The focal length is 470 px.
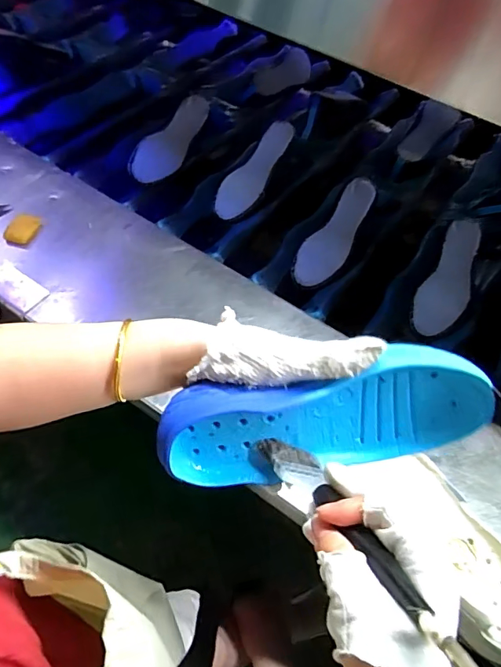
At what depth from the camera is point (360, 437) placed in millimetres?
353

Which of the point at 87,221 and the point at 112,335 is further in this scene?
the point at 87,221

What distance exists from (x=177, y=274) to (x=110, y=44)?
0.833m

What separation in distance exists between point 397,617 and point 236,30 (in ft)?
4.824

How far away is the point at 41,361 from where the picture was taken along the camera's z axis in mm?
323

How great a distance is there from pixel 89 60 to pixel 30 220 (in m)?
0.661

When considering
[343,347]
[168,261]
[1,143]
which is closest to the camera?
[343,347]

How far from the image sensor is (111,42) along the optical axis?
1.172m

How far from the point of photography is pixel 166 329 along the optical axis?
1.113 feet

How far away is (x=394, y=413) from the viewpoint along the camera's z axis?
13.50 inches

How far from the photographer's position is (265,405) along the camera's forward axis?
31.1 centimetres

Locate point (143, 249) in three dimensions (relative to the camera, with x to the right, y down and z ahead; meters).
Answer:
(-0.161, -0.125, 0.705)

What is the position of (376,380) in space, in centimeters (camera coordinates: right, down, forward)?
(8.8, 3.3, 32.7)

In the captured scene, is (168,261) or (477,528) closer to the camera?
(477,528)

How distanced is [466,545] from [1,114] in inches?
45.41

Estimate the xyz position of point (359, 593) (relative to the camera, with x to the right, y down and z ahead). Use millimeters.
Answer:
(54, 130, 236)

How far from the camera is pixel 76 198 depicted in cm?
75.5

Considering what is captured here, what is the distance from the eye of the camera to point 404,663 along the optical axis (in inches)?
8.63

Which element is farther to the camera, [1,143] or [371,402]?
[1,143]

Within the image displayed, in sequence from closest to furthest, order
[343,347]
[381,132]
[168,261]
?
[343,347], [168,261], [381,132]

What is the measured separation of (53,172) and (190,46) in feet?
2.241

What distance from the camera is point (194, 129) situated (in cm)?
88.1

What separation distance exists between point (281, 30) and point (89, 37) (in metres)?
0.731
